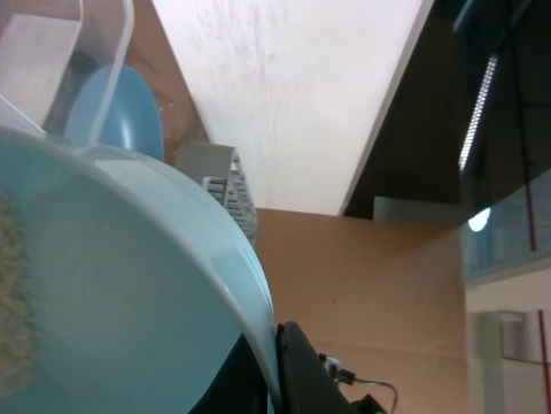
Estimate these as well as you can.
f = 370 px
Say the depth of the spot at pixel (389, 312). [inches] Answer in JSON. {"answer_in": 46.1}
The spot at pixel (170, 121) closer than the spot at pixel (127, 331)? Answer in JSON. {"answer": false}
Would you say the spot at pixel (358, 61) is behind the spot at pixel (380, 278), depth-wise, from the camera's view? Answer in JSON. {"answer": false}
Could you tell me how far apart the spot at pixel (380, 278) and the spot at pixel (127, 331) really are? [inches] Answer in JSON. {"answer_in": 45.2}
